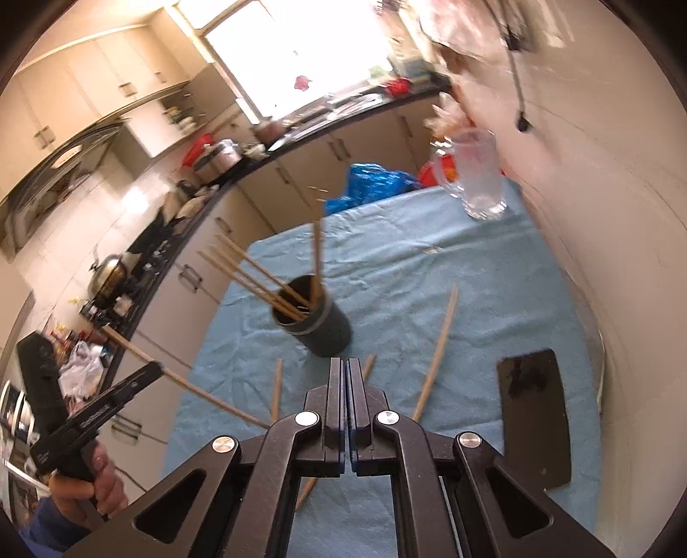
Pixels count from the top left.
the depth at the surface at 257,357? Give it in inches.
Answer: Estimated at 17.7 in.
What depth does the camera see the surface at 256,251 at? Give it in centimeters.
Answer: 71.3 cm, roughly.
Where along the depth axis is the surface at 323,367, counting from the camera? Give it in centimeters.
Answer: 37.6 cm, roughly.
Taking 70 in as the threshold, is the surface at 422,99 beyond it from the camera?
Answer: nope
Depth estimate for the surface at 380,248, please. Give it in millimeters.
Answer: 483 mm.
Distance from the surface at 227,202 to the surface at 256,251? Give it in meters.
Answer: roughly 1.002 m
